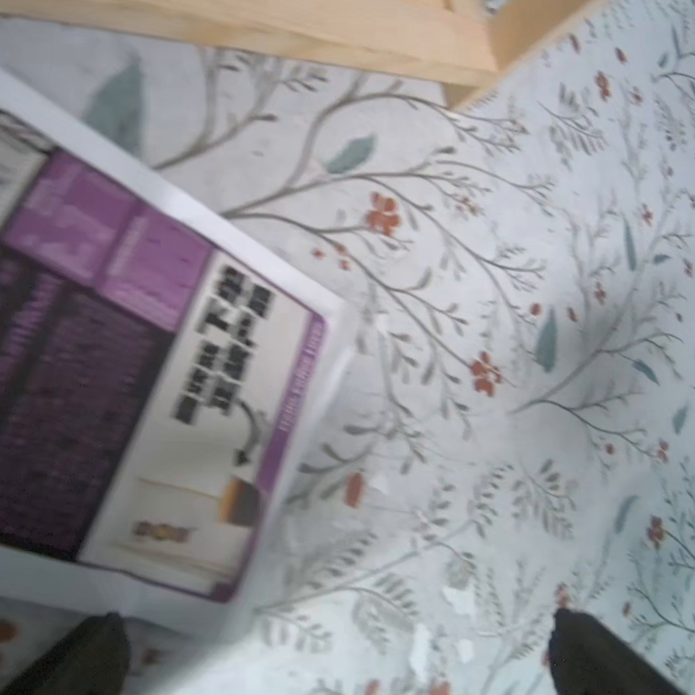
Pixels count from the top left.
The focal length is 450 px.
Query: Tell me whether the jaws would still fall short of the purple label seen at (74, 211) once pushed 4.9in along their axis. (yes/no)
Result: no
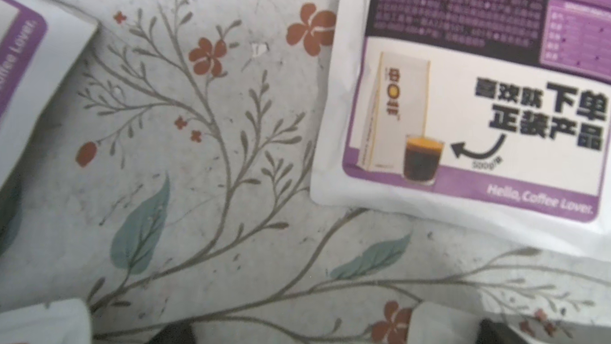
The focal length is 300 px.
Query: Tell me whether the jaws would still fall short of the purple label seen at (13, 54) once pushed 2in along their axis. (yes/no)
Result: no
